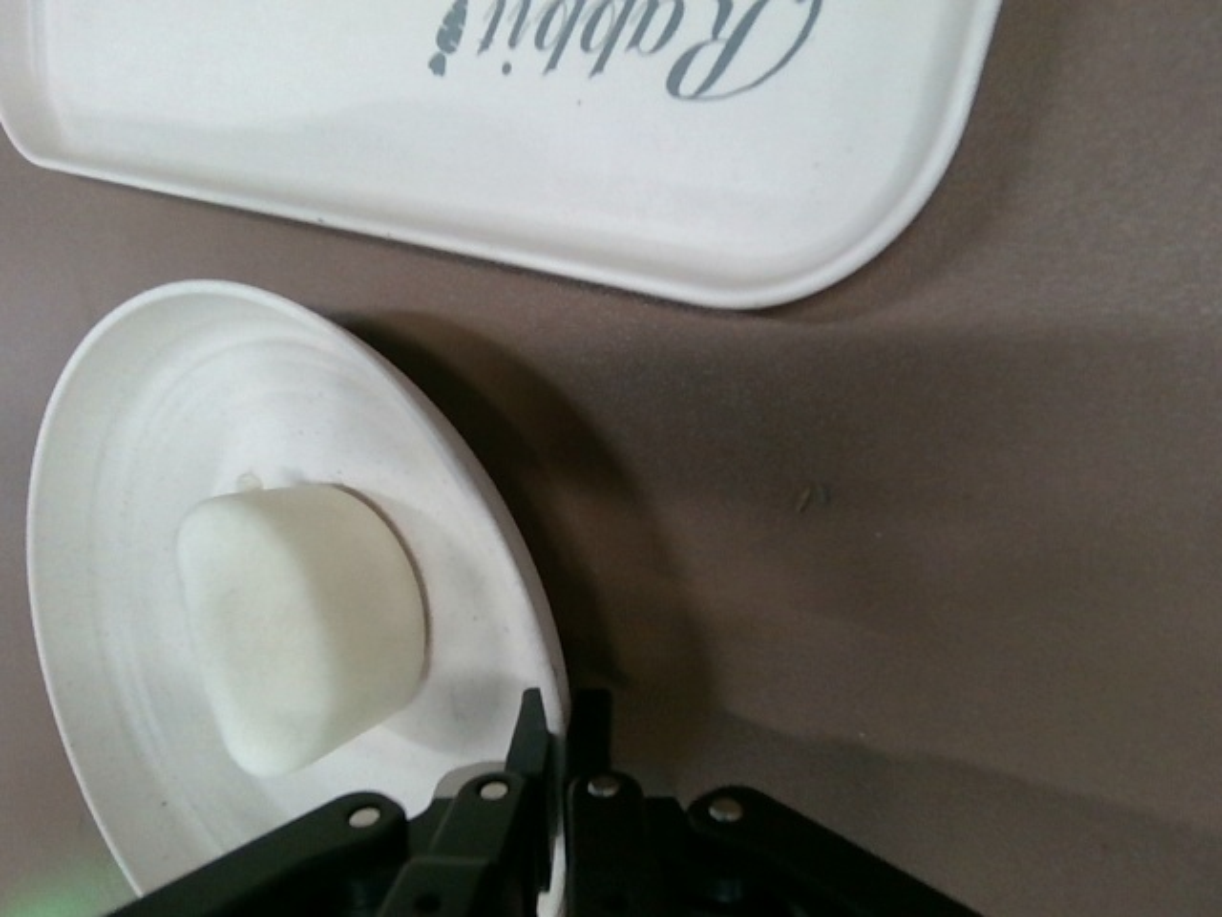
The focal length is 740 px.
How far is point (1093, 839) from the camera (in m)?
0.124
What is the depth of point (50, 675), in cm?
22.0
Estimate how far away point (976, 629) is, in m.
0.128
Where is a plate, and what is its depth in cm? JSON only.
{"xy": [136, 440], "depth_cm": 20.9}
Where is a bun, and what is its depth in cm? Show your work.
Pixel: (302, 629)
Edges: (285, 487), (329, 753)
Span in pixels = sqrt((329 - 285)^2 + (753 - 487)^2) = 270 px
Physical span: about 6.0 cm
Depth = focal length * physical span / span in pixels = 740 * 6.0 / 270 = 16.4 cm
